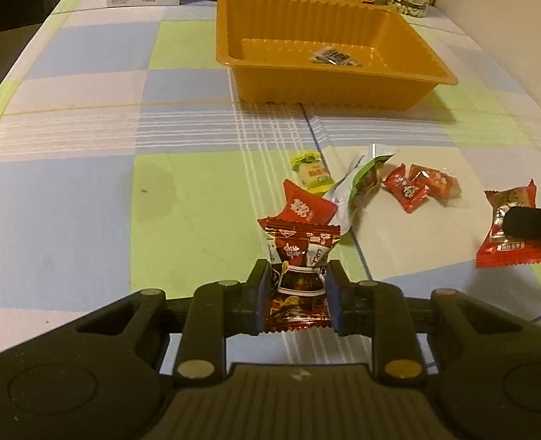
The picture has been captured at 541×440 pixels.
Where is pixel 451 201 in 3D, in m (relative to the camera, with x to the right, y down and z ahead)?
(0.179, -0.015, 0.319)

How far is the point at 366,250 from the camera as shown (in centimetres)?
27.7

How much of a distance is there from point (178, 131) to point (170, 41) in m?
0.19

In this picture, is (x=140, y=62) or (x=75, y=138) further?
(x=140, y=62)

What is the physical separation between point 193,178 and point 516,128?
1.504 feet

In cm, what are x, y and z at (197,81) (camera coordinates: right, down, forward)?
(-8.7, -15.6, 38.0)

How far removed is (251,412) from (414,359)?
0.03 metres

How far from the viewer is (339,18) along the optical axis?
0.45 m

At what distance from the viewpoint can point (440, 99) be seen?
43.1cm

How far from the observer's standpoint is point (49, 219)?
251 mm

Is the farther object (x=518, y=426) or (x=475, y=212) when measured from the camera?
(x=475, y=212)

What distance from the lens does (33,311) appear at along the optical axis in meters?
0.21

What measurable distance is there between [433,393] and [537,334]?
0.102 feet

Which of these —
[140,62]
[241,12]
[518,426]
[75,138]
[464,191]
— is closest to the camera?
[518,426]

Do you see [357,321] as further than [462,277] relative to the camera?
No

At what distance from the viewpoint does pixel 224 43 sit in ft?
1.06

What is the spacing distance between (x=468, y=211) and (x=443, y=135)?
0.12 m

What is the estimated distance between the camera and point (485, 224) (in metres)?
0.30

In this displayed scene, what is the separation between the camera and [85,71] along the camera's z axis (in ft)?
1.21

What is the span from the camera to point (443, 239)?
290mm

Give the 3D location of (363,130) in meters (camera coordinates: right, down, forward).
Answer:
(0.100, -0.095, 0.365)

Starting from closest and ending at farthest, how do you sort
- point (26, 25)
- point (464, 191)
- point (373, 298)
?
point (373, 298) → point (464, 191) → point (26, 25)
